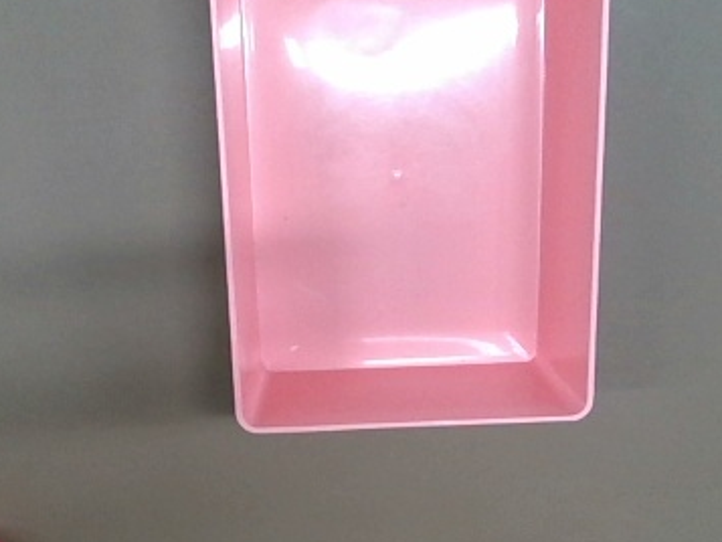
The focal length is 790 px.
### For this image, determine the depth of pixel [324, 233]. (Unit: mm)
~600 mm

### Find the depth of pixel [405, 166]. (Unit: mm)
~591 mm

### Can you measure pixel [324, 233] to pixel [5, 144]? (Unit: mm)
~248 mm

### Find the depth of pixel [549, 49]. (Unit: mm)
~568 mm

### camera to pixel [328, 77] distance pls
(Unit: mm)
~575 mm

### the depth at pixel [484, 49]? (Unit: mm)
~575 mm

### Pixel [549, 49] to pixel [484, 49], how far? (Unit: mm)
~45 mm

